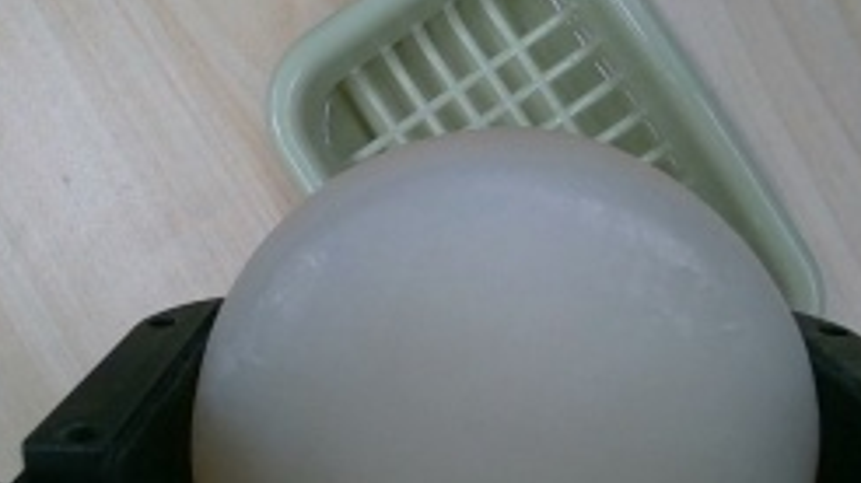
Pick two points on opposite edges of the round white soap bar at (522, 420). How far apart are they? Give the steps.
True span ≈ 6.4 cm
Edges: (197, 420), (813, 420)
Span in the image = 813 − 197 = 616 px
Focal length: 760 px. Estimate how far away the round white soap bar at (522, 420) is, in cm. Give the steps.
Depth = focal length × true span ÷ span in the image = 760 × 6.4 ÷ 616 = 7.9 cm
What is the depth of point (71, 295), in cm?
20.6
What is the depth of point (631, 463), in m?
0.073
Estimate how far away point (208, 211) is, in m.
0.203
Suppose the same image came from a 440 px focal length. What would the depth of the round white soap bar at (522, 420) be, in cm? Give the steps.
Depth = focal length × true span ÷ span in the image = 440 × 6.4 ÷ 616 = 4.6 cm
